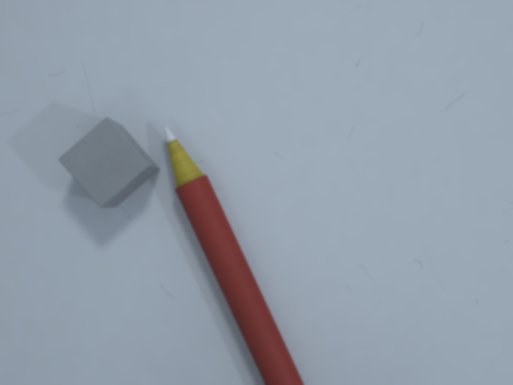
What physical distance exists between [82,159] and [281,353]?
0.103 meters

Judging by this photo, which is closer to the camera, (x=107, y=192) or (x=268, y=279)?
(x=107, y=192)

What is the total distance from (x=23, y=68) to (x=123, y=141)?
0.061 m

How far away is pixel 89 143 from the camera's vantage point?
0.653 ft

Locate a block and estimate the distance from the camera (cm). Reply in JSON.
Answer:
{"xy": [109, 164], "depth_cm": 19.9}

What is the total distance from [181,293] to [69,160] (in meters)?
0.068

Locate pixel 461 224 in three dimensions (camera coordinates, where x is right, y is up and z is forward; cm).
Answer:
(8.2, -1.3, 22.2)

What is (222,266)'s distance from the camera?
208 mm

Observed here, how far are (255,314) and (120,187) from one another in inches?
2.69

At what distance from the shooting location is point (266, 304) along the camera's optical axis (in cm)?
21.3

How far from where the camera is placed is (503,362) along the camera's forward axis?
0.726 feet

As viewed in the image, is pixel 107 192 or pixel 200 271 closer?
pixel 107 192

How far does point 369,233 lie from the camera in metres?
0.222

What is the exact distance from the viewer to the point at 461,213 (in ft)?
0.729

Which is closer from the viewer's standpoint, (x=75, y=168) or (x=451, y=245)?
(x=75, y=168)

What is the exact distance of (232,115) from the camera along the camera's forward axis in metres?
0.223

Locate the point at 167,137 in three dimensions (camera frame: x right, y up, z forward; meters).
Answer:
(-0.035, 0.021, 0.214)

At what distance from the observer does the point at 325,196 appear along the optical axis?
0.222 meters
